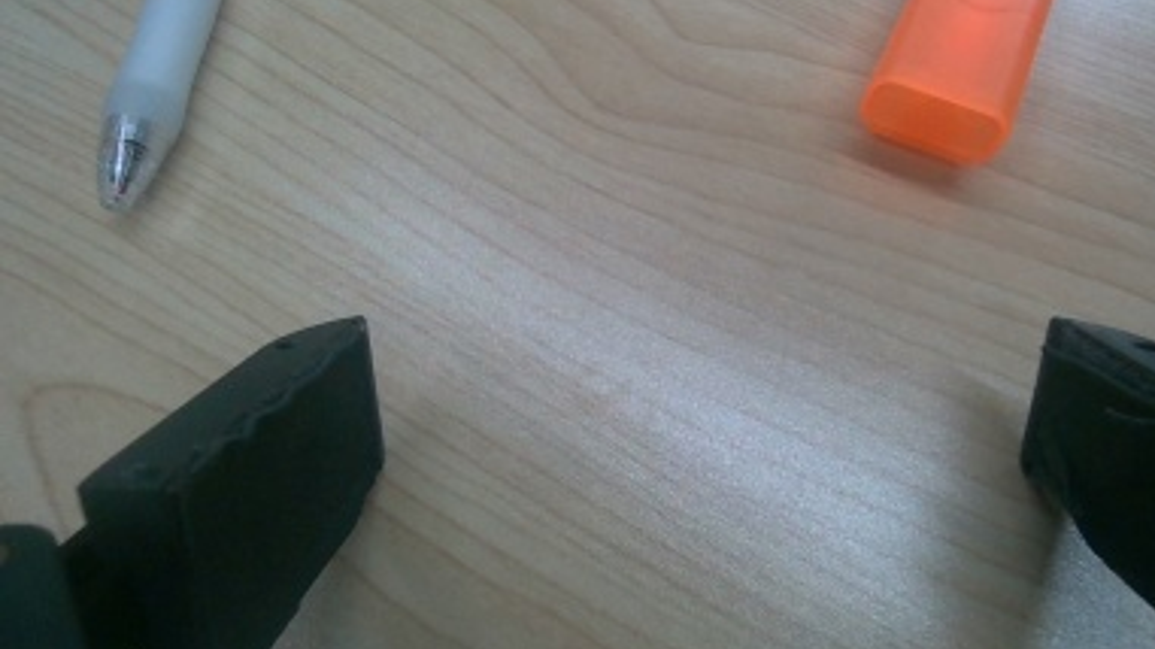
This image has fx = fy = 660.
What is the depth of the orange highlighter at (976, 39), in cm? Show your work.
Physical size ~ 2.3 cm
Opposite edges: (903, 15), (1033, 58)
Apparent size = sqrt((1033 - 903)**2 + (58 - 15)**2) = 137 px
Depth = focal length * physical size / apparent size = 660 * 2.3 / 137 = 11.1 cm
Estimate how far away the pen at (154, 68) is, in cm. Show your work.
Physical size ~ 1.2 cm
Opposite edges: (127, 59), (193, 81)
Apparent size = sqrt((193 - 127)**2 + (81 - 59)**2) = 70 px
Depth = focal length * physical size / apparent size = 660 * 1.2 / 70 = 11.3 cm
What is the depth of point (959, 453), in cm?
9.7
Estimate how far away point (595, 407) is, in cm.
10.0
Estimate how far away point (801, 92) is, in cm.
12.7
